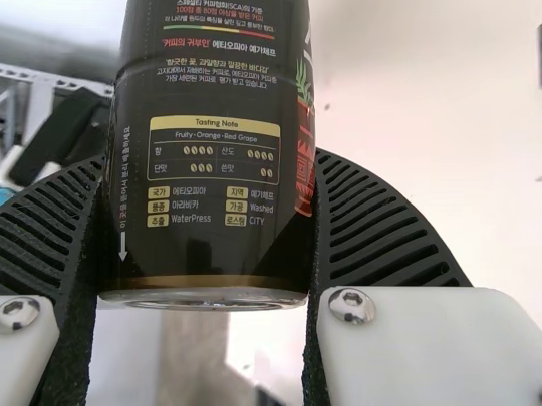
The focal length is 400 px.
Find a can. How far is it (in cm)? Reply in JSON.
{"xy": [208, 187], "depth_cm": 8.8}
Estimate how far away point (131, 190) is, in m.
0.091
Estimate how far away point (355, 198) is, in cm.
9.6
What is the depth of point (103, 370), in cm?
244.9
